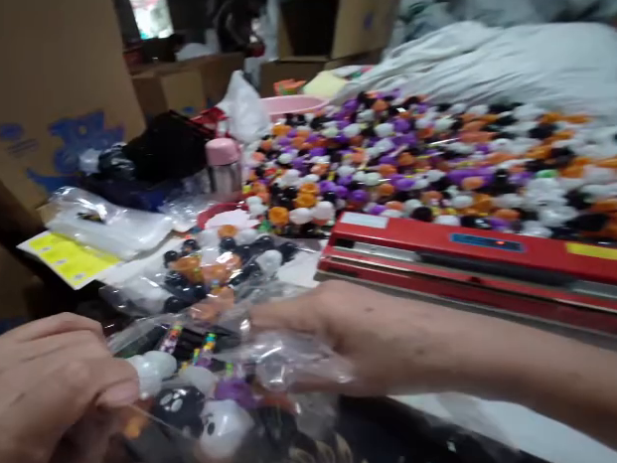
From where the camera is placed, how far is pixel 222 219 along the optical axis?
27.58 inches

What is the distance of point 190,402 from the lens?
0.673 ft

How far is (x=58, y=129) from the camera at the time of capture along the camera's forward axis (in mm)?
593

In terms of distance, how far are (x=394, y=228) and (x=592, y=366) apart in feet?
1.383

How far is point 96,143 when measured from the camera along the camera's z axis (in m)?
0.699

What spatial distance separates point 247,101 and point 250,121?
0.074 m

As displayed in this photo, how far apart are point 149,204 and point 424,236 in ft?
1.797

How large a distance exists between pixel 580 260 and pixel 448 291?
180mm

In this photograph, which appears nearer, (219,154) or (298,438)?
(298,438)

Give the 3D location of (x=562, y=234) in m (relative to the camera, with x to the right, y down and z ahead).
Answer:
(0.438, 0.012, 0.710)

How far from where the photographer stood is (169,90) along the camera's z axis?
2.107 m

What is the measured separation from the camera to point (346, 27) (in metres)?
2.039

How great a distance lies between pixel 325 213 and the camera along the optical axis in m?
0.596

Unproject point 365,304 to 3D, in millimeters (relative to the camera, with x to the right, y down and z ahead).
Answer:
(28, 51, 175)

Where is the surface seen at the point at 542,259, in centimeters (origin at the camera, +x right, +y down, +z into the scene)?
(31.3, 5.5, 54.1)

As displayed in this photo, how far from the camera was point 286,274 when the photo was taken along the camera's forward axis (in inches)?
22.57

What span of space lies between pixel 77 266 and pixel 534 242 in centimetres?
80.2

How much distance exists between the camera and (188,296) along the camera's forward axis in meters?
0.374

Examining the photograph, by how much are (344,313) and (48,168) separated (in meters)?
0.795
